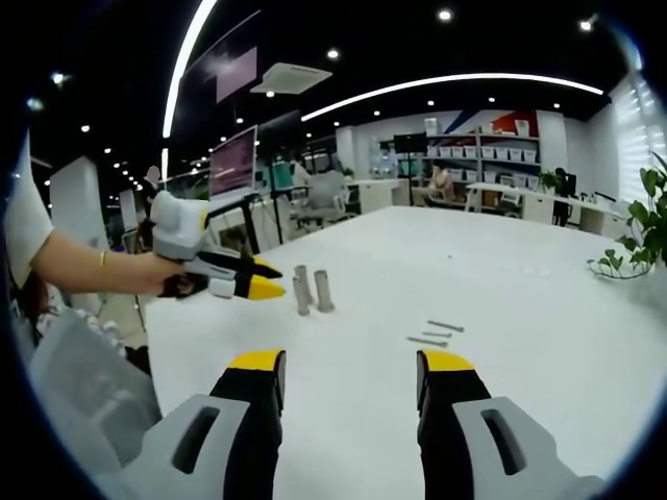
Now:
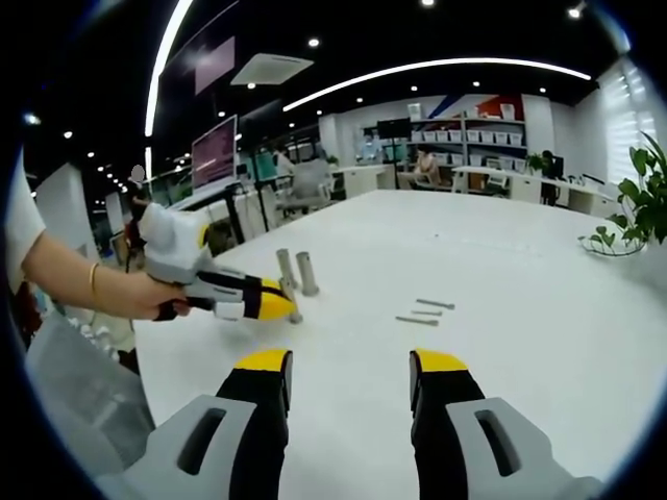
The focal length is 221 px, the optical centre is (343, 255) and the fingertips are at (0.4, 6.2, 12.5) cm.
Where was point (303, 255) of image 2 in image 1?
[321, 274]
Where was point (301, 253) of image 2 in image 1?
[319, 271]
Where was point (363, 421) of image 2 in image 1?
[369, 432]
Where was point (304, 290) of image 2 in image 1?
[320, 306]
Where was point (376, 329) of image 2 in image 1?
[386, 347]
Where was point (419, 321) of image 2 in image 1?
[430, 342]
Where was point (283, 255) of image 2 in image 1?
[301, 272]
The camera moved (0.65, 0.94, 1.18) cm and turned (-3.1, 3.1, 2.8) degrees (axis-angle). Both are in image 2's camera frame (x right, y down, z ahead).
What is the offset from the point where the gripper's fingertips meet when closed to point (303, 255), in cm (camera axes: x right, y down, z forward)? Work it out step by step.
Match in image 1: (321, 274)
Lens distortion: small
Without the rotation = (321, 274) rotated by (3.1, -3.1, -2.8) degrees = (310, 263)
Shift in y = 263 - 255 = 8 px, too small to triangulate
Depth by eye ≈ 30.6 cm
Right of the camera = (x - centre x) · depth / focal length = (303 - 343) · 30.6 / 221 = -5.5 cm
Down from the camera = (y - centre y) · depth / focal length = (255 - 255) · 30.6 / 221 = 0.0 cm
From the fingertips = (right, down, depth) - fingertips = (-5.5, 0.0, 30.6) - (0.4, 6.2, 12.5) = (-5.9, -6.2, 18.1) cm
Between the fingers? no
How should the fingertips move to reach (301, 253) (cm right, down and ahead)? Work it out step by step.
Match in image 1: (319, 271)
Lens distortion: small
Without the rotation = (319, 271) rotated by (3.1, -3.1, -2.8) degrees = (307, 261)
Shift in y = 261 - 253 = 8 px, too small to triangulate
Depth by eye ≈ 31.3 cm
Right of the camera = (x - centre x) · depth / focal length = (301 - 343) · 31.3 / 221 = -5.9 cm
Down from the camera = (y - centre y) · depth / focal length = (253 - 255) · 31.3 / 221 = -0.3 cm
From the fingertips = (right, down, depth) - fingertips = (-5.9, -0.3, 31.3) - (0.4, 6.2, 12.5) = (-6.3, -6.5, 18.8) cm
Between the fingers? no
